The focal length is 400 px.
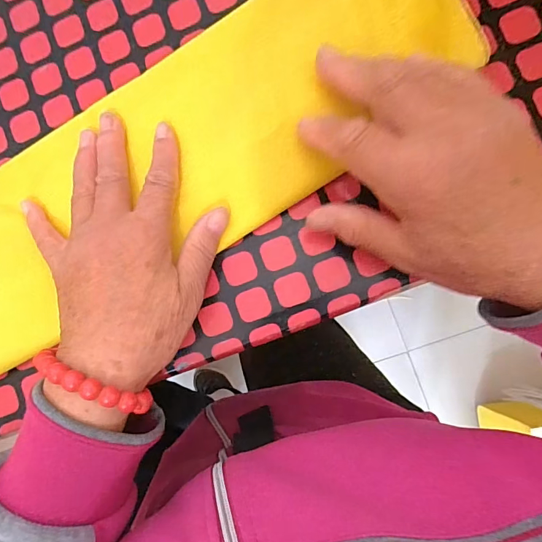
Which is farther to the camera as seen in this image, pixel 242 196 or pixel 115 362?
pixel 242 196

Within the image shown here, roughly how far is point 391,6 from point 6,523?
0.347 m

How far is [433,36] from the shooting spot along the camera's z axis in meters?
0.253

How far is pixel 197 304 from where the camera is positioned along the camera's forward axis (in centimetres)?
23.0

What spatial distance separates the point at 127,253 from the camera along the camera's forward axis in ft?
0.707

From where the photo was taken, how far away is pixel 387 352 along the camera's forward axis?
0.976 m

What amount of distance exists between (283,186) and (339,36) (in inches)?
3.46

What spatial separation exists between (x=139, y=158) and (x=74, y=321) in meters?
0.118

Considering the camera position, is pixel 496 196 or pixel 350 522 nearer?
pixel 350 522

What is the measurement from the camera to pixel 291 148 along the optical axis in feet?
0.835

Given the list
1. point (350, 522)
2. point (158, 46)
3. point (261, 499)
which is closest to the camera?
point (350, 522)

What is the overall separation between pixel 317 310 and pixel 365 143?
95 millimetres

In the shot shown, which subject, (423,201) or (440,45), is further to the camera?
(440,45)

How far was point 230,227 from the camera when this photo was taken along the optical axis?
0.257 metres

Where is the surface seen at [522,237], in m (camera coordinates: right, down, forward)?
(0.114, -0.012, 0.202)

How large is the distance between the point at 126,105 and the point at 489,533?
1.029 ft

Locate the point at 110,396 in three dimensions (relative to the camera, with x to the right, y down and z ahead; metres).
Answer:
(-0.082, 0.064, 0.186)

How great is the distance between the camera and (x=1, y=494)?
0.185 meters

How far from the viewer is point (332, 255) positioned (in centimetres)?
25.7

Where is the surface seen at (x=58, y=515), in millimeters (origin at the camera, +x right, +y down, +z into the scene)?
(-115, 131, 184)

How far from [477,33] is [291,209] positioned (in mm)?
136

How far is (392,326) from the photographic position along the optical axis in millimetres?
970

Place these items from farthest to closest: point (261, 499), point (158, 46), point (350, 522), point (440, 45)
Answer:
point (158, 46)
point (440, 45)
point (261, 499)
point (350, 522)
